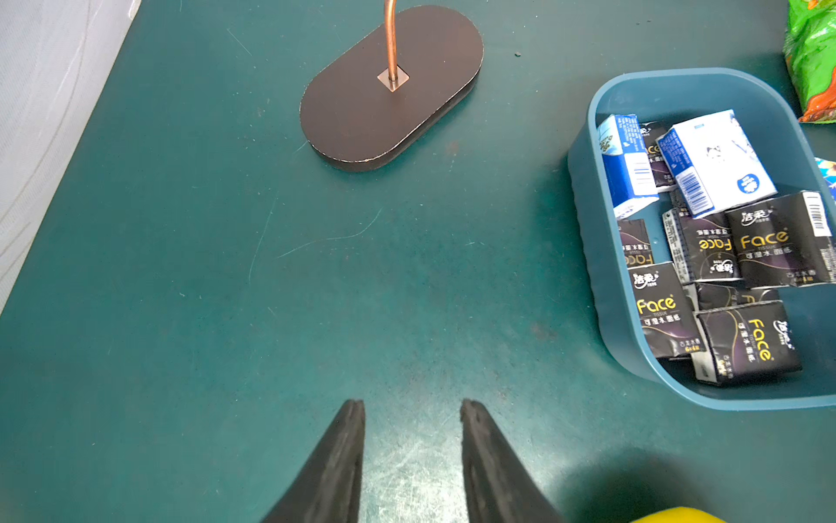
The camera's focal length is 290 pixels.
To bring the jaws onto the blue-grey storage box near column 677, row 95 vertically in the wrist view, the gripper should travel 8.9 cm up.
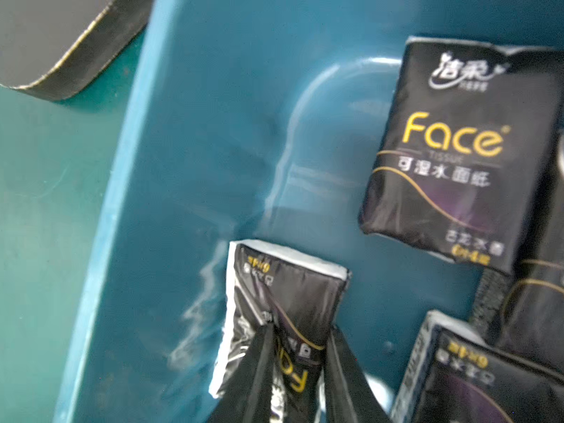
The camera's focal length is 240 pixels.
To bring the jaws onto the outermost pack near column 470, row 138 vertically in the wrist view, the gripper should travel 7.3 cm up.
